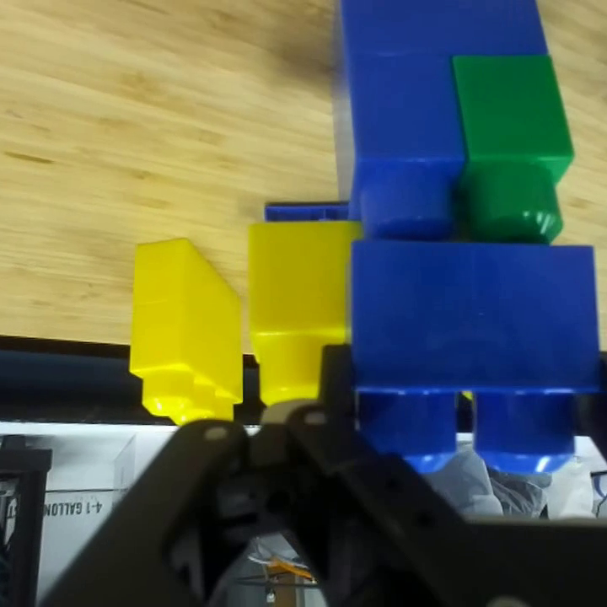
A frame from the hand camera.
Suppose the solid blue block at 523,432 slid a tiny bit left within the picture. Would its on-screen distance from the yellow brick at 185,302 grow?
Answer: No
If the image were mistakenly rotated a full 360 degrees, which side of centre would the yellow brick at 185,302 land on, right or left?
Answer: Left
If the solid blue block at 523,432 is the target, which direction of camera turn would correct the aim, left or right?
Answer: Right
Does the solid blue block at 523,432 miss out on being the more distant of it and the yellow brick at 185,302 from the lens?
Answer: Yes
Is it correct to say that the solid blue block at 523,432 sits farther from the camera than the yellow brick at 185,302?
Answer: No
